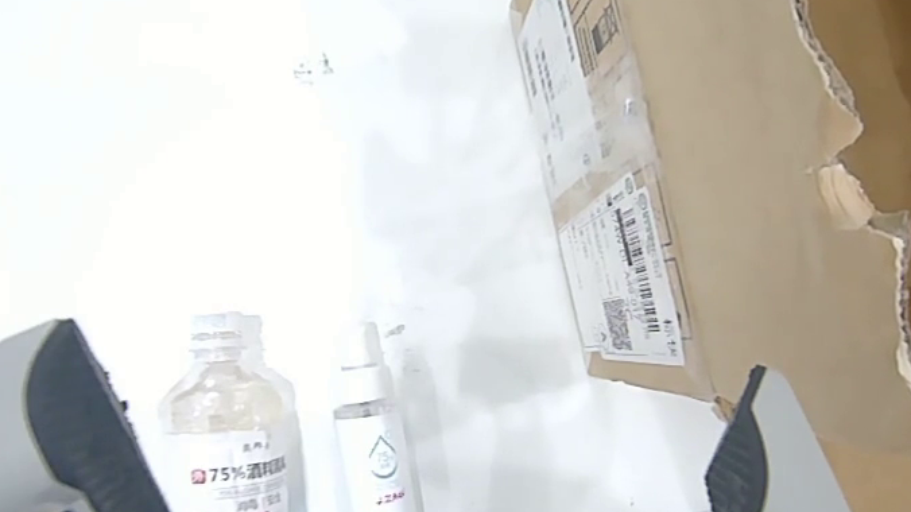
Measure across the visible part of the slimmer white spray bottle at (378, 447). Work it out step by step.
Actual size ≈ 3.9 cm
Endpoints: (338, 453), (406, 443)
Size in the image = √((406 − 338)² + (453 − 443)²) = 69 px
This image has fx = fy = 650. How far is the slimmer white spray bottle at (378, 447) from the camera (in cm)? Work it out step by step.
Distance = focal length × actual size / size in the image = 650 × 3.9 / 69 = 36.7 cm
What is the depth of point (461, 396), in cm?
40.2
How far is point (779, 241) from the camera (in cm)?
16.2
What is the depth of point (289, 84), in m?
0.392
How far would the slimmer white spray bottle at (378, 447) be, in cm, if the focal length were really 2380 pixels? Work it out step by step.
Distance = focal length × actual size / size in the image = 2380 × 3.9 / 69 = 134.5 cm
